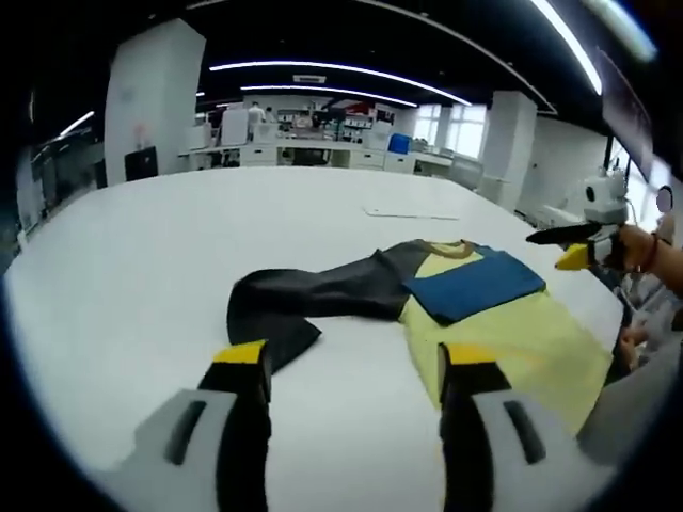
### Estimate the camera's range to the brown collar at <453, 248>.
43.5 centimetres

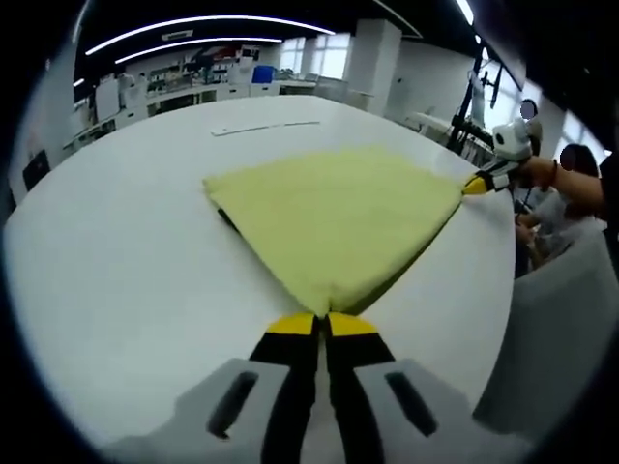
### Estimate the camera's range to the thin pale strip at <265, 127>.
45.1 centimetres

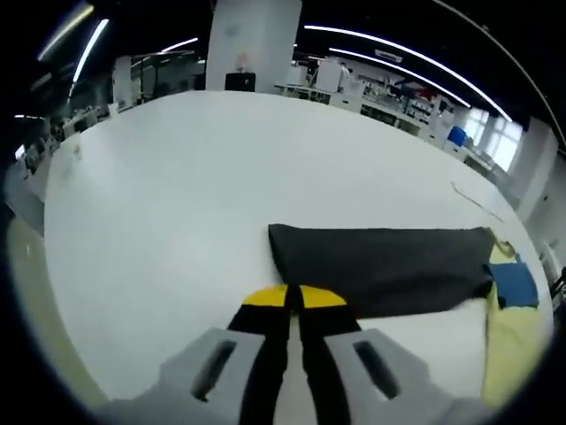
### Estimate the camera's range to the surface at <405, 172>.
37.3 centimetres

